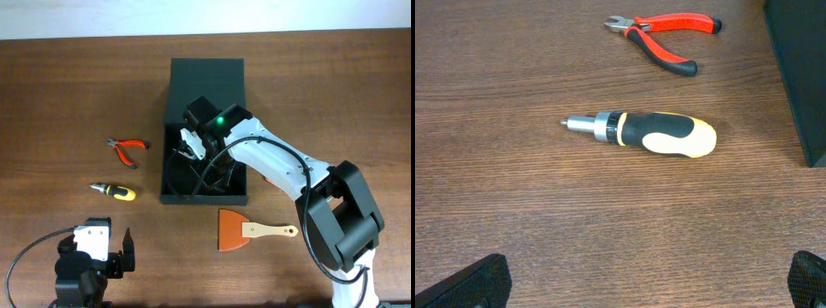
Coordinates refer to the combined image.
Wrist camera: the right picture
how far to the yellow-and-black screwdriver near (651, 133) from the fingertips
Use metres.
roughly 0.118 m
